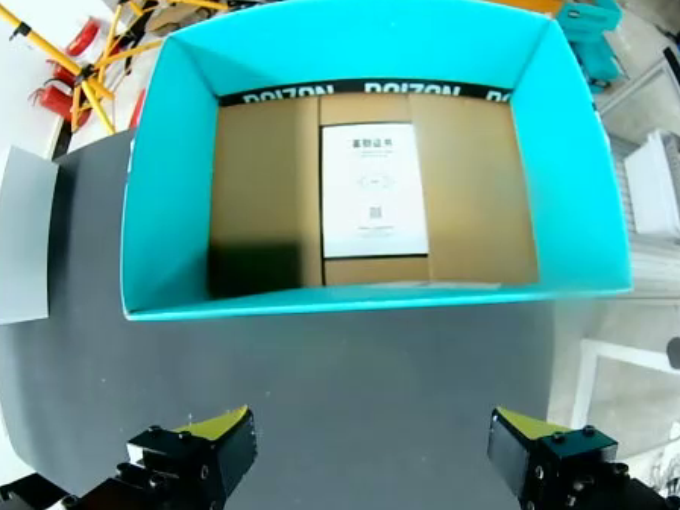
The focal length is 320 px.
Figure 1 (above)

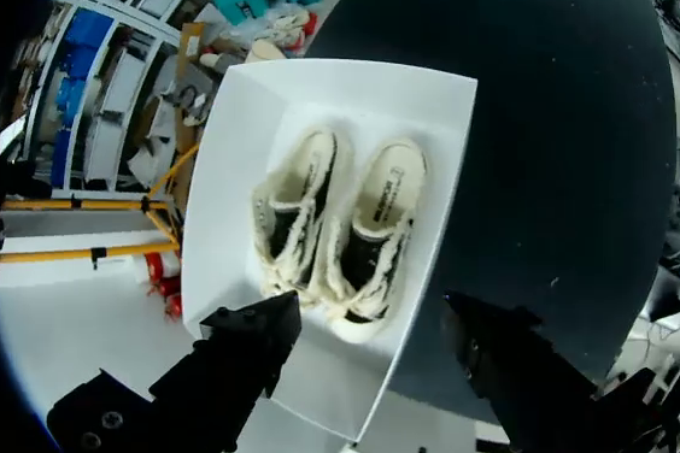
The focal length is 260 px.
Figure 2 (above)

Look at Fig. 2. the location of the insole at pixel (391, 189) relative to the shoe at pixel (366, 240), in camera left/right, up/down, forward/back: 28 millimeters to the right, 54 millimeters up and 44 millimeters forward
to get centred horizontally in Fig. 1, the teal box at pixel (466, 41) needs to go left.
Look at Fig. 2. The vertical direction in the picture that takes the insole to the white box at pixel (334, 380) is down.
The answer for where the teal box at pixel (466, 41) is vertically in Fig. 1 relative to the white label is up.
